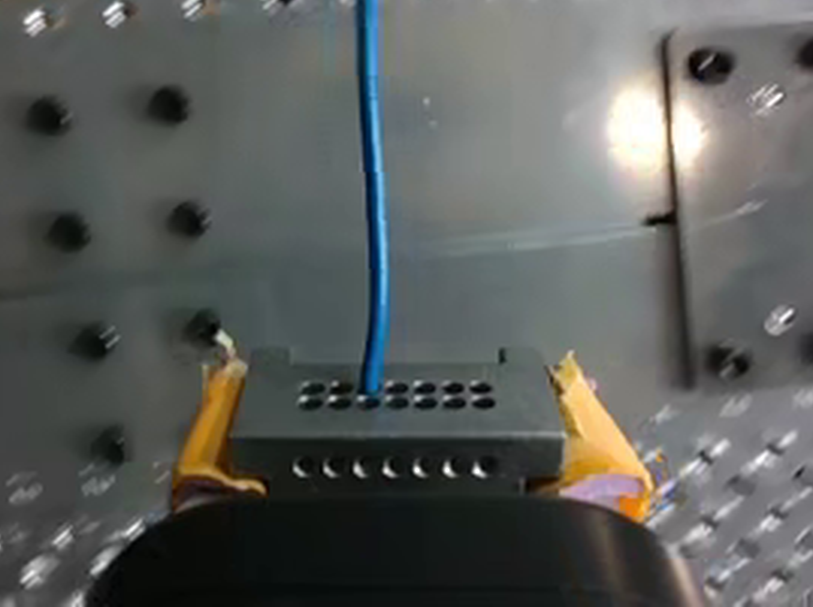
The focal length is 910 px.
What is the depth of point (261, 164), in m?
0.24
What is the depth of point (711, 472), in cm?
25.9
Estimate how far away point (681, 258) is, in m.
0.25
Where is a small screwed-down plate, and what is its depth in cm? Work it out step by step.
Position in the image: (766, 146)
Edge pixels: (761, 27), (783, 382)
Size in pixels = √((783 − 761)² + (382 − 27)²) = 356 px
Physical size ≈ 9.6 cm
Distance = focal length × physical size ÷ size in pixels = 910 × 9.6 ÷ 356 = 24.5 cm
